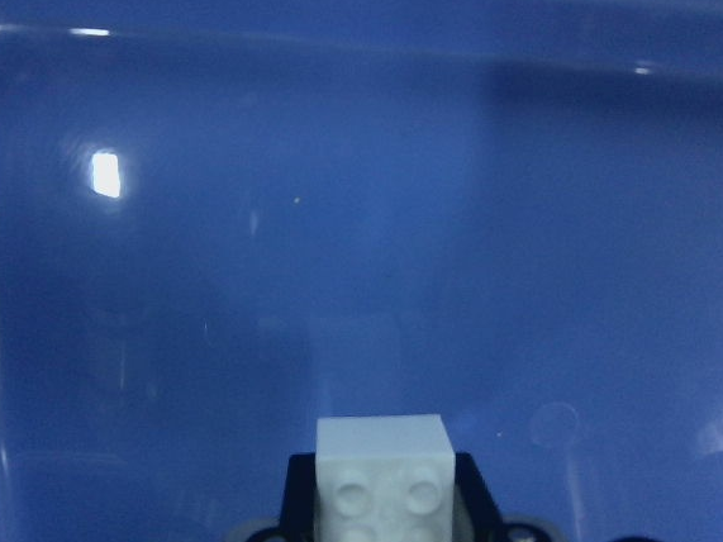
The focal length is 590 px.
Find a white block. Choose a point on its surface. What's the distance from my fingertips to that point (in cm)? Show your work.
Where the fingertips would meet: pixel (379, 490), depth: about 16.0 cm
White block: pixel (385, 467), depth: about 12.8 cm
Ahead = object depth - fingertip depth = 12.8 - 16.0 = -3.2 cm
Right of the fingertips: about -0.1 cm
Down from the fingertips: about -1.6 cm
Total distance = sqrt(ahead^2 + right^2 + down^2) = sqrt((-3.2)^2 + (-0.1)^2 + (-1.6)^2) = 3.6 cm
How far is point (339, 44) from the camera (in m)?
0.153
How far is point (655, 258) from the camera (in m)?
0.176
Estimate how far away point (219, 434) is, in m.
0.182
